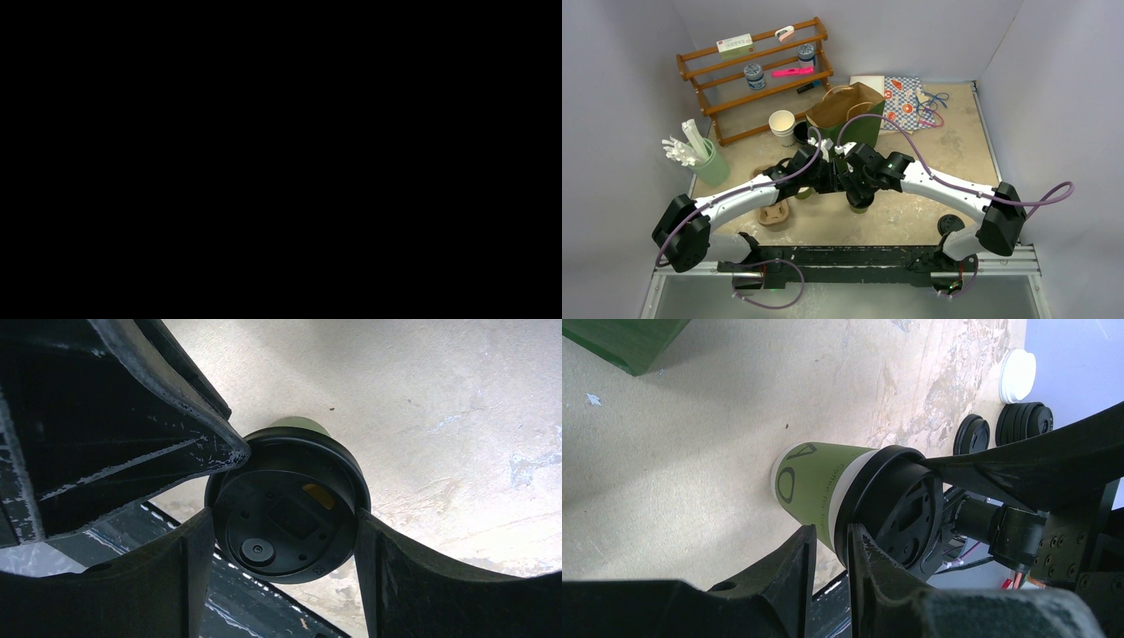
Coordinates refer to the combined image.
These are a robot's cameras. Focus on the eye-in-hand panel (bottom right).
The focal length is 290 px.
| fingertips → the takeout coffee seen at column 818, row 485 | 3.8 cm |
